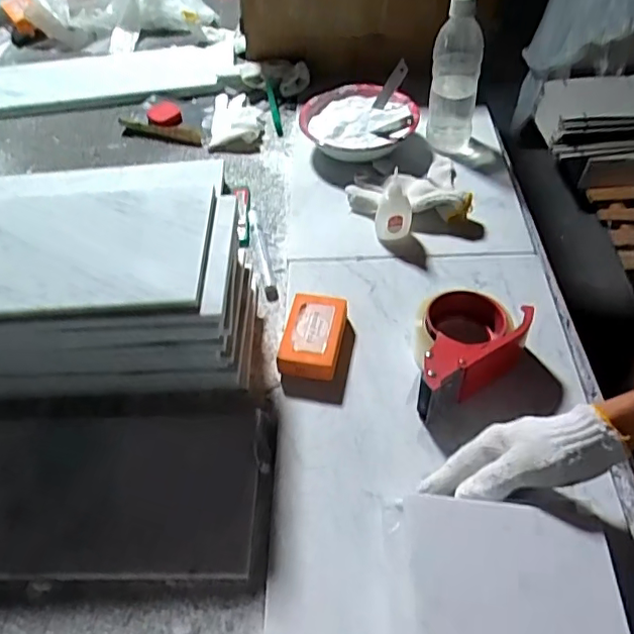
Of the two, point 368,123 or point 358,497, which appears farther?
point 368,123

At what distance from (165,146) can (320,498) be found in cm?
65.1

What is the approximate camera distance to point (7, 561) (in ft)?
1.657

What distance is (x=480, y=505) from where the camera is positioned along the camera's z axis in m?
0.431

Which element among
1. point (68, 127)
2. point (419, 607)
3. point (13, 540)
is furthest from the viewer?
point (68, 127)

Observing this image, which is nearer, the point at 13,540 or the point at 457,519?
the point at 457,519

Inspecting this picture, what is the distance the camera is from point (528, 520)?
1.406ft

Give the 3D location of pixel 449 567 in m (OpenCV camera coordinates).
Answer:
(0.092, 0.174, 0.399)

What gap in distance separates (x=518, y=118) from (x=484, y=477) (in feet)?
5.410

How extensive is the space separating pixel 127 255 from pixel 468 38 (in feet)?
1.755

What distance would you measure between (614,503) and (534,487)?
115 millimetres

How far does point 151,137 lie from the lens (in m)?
0.950

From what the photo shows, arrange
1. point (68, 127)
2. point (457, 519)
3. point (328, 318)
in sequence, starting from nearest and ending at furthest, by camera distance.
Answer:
point (457, 519)
point (328, 318)
point (68, 127)

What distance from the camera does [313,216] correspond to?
77.7 centimetres

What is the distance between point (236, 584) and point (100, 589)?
0.385 feet

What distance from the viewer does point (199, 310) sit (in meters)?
0.478

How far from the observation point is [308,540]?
0.498 meters

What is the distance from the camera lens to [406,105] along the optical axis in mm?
846

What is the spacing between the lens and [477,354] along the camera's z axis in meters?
0.536

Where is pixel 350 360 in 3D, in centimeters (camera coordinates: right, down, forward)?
(3.7, 4.7, 62.1)

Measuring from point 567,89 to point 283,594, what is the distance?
5.357 ft

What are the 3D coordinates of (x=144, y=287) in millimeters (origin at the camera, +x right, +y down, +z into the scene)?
(-146, -25, 486)

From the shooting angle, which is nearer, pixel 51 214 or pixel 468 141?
pixel 51 214
